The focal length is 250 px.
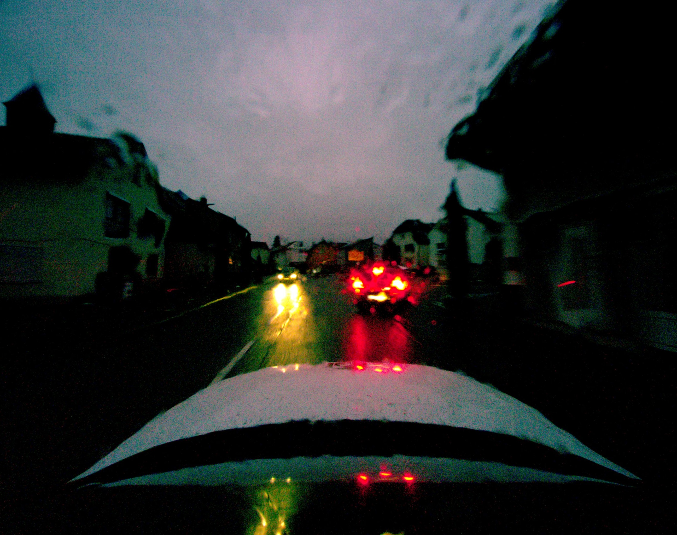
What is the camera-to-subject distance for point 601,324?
177 inches

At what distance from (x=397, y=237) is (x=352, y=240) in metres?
21.6

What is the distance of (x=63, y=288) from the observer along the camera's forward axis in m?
10.8

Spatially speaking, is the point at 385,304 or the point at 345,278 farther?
the point at 345,278

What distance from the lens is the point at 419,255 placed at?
46631mm

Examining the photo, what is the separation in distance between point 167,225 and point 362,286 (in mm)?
17807

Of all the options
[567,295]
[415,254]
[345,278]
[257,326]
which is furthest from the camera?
[415,254]

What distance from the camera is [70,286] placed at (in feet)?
35.5

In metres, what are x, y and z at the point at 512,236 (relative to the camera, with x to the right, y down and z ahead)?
(4.38, -0.76, 6.56)

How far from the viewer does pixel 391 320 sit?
7.09 meters

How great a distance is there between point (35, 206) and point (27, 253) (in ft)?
6.38

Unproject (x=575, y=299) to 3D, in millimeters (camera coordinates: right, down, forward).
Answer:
(4648, 668, 5074)

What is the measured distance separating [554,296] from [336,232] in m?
27.5

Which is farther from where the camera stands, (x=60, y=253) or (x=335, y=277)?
(x=335, y=277)

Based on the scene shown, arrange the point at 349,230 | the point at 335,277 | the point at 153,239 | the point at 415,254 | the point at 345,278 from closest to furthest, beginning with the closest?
the point at 153,239 → the point at 345,278 → the point at 349,230 → the point at 335,277 → the point at 415,254

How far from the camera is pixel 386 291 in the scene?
27.4ft

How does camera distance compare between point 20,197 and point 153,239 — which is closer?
point 20,197

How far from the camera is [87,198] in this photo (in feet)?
36.7

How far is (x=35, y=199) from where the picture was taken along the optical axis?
10.5 metres

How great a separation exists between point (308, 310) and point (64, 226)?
11295 mm

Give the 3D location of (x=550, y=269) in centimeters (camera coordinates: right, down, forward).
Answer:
(455, 9, 557)

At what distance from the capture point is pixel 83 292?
36.2ft

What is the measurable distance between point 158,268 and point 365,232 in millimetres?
21704
